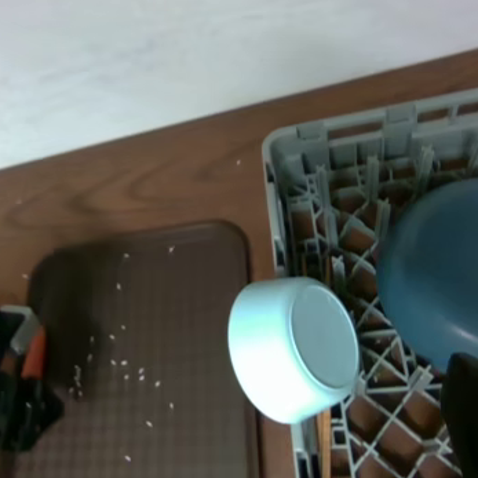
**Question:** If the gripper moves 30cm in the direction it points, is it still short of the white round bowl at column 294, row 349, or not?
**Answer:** no

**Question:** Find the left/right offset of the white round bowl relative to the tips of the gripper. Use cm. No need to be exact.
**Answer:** 6 right

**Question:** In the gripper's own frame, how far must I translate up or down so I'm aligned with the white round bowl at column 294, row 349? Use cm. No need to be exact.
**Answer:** 14 down

